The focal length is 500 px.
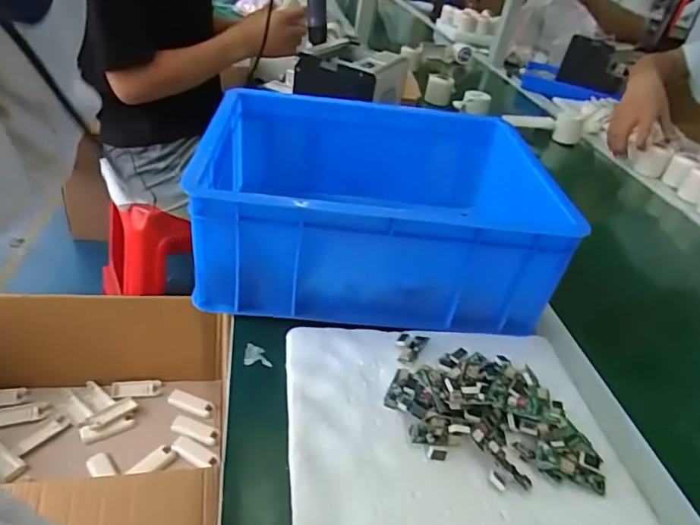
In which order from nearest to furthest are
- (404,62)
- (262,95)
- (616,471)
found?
1. (616,471)
2. (262,95)
3. (404,62)

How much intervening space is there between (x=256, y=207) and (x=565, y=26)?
4.968 feet

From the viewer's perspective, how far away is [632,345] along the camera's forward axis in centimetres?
129.0

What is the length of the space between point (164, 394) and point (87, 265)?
2.654 feet

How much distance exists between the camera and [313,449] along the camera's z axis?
350 millimetres

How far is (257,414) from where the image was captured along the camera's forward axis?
0.389 meters

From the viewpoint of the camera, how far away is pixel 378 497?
324 mm

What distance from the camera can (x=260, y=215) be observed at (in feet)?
1.314

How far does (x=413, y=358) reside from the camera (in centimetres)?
43.0

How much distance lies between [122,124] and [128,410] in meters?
0.622

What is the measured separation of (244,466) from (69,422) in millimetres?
884

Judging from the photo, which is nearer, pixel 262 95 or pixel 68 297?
pixel 262 95

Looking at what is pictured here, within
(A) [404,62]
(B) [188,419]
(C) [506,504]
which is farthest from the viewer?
(B) [188,419]

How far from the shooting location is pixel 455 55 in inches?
59.57

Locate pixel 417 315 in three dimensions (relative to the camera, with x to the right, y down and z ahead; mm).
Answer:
(64, 50, 476)

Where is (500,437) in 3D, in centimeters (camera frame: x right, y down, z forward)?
(11.1, 12.9, 37.2)

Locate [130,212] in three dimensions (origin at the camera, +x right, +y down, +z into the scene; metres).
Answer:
(-0.467, -0.107, 1.072)

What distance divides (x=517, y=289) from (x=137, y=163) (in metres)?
0.843

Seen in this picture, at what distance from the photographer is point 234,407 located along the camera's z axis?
0.393 meters

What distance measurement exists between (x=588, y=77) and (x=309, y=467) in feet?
4.414

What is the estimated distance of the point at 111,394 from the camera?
1.124 metres

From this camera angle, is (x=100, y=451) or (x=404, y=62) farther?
(x=100, y=451)
